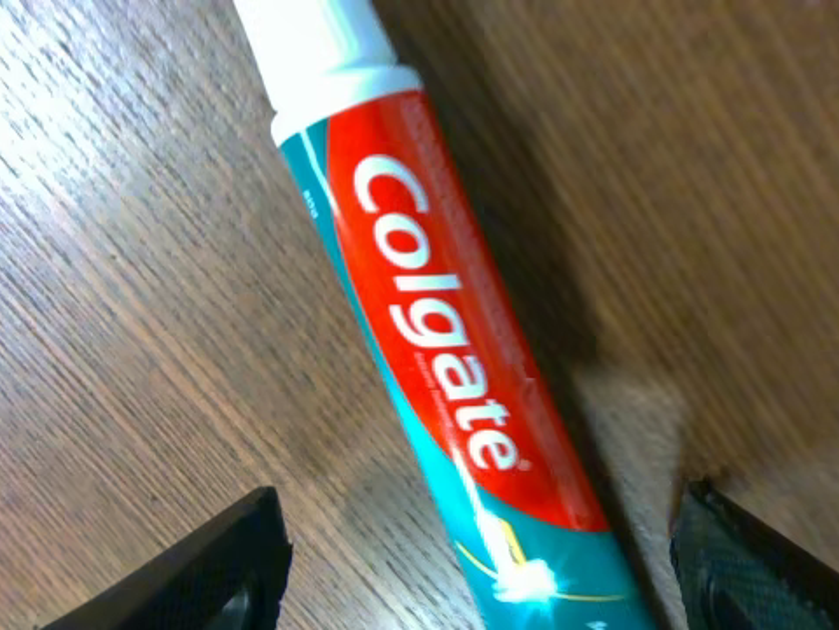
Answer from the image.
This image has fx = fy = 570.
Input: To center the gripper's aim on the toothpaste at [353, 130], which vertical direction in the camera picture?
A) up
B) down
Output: A
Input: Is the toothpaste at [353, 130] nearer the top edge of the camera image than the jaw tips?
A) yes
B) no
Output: A
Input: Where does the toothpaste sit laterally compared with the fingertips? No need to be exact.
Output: Left 16 millimeters.
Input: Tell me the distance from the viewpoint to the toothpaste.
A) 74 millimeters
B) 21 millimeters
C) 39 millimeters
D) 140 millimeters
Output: A
